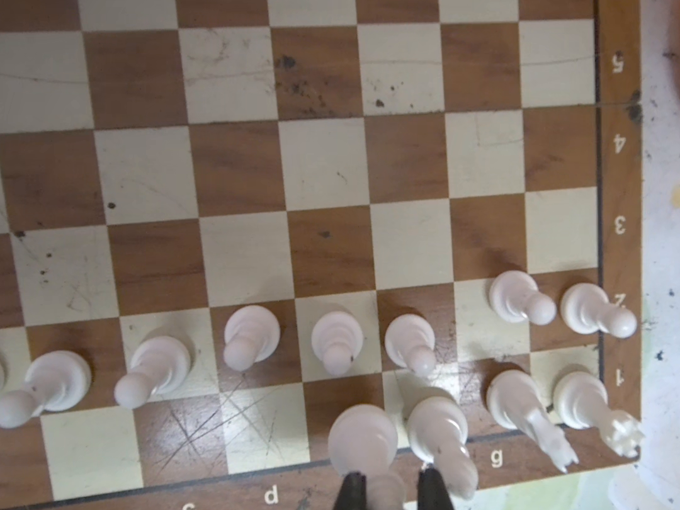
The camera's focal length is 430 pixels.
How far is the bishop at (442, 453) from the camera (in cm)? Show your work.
True span ~ 3.0 cm
Edge pixels: (430, 397), (451, 493)
Apparent span = sqrt((451 - 430)**2 + (493 - 397)**2) = 98 px
Distance = focal length * true span / apparent span = 430 * 3.0 / 98 = 13.2 cm
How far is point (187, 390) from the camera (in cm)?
13.1
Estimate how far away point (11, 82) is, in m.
0.117
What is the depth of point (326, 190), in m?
0.131
